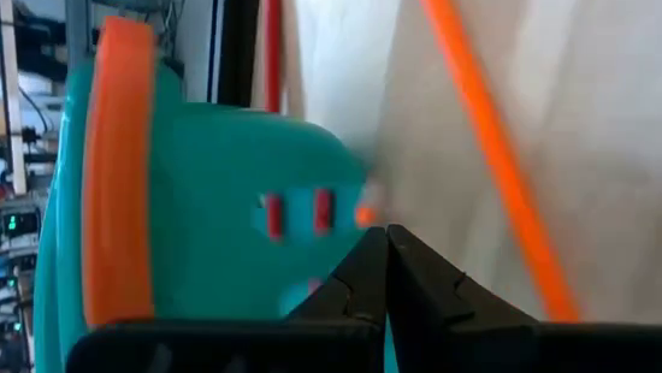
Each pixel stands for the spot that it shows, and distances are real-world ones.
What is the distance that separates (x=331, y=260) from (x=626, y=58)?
96mm

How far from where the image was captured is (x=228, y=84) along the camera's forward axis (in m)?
0.213

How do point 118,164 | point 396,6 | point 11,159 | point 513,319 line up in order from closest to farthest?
1. point 513,319
2. point 118,164
3. point 396,6
4. point 11,159

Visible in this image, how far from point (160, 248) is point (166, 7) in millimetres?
2762

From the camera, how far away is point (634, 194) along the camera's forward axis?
0.088m

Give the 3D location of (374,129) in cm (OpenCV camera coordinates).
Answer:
(1.7, -2.2, 14.7)

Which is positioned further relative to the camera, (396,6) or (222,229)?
(396,6)

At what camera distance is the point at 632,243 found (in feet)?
0.292

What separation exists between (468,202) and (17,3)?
2.803 meters

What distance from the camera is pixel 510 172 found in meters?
0.108

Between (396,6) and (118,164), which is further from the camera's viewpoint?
(396,6)

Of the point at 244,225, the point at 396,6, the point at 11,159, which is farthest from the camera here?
the point at 11,159

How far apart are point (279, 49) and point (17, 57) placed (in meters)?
2.629

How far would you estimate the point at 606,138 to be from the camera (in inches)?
3.58

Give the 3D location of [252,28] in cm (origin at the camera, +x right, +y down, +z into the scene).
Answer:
(-4.2, -8.4, 20.6)

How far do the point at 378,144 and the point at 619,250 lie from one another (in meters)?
0.082

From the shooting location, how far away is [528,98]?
0.104m

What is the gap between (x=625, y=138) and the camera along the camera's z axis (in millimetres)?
88

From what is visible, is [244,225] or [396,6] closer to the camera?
[244,225]

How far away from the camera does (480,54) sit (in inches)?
4.45

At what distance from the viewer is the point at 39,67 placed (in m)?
2.184

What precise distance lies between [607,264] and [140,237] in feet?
0.366

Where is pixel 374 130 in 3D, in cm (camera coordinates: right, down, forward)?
(1.7, -2.1, 14.8)
